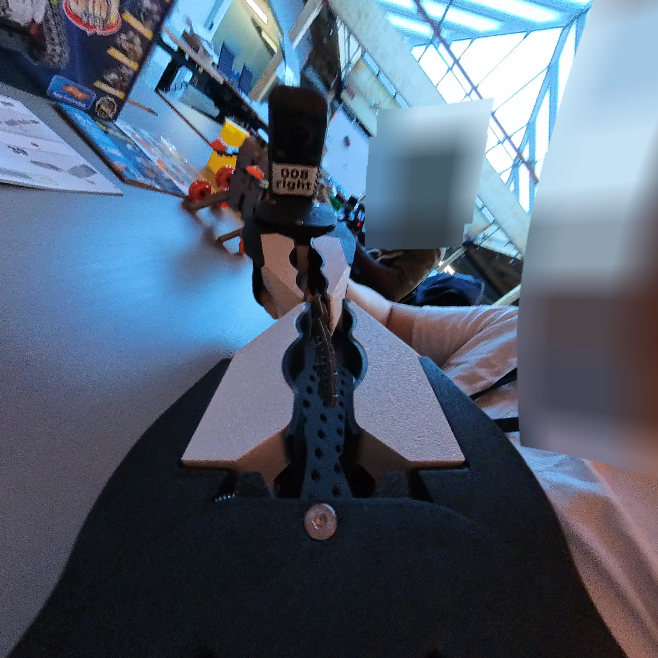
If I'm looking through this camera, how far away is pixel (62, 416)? about 14.6 centimeters
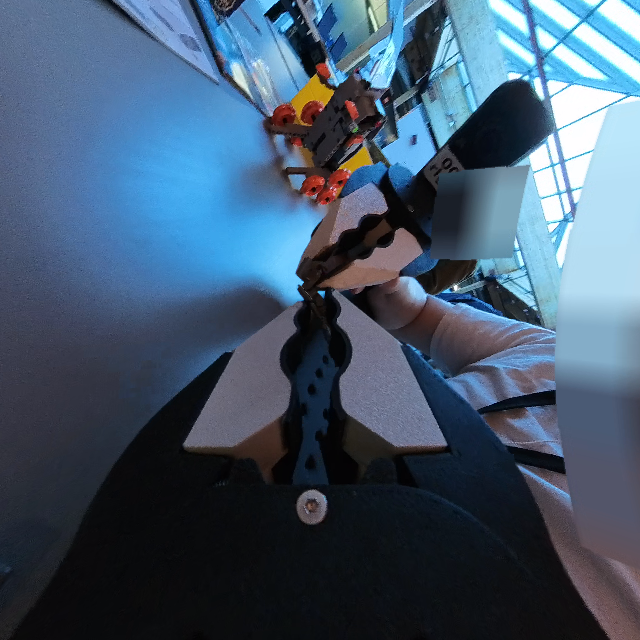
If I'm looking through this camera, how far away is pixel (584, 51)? about 491.2 centimeters
